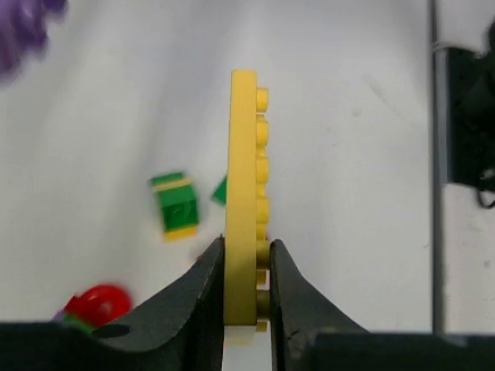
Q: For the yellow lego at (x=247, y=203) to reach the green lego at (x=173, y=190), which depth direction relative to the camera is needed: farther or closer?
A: Farther.
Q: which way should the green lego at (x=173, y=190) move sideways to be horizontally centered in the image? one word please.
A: Right.
